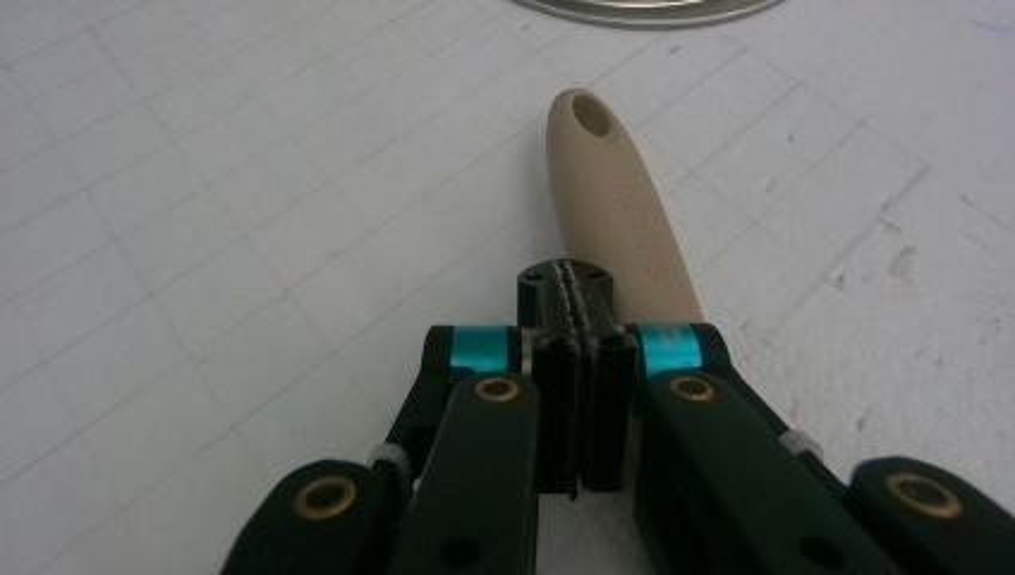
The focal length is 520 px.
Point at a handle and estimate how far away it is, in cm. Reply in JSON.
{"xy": [611, 216], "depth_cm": 9.2}
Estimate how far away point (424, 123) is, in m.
0.139
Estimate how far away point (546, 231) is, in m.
0.124
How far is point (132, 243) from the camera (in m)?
0.123
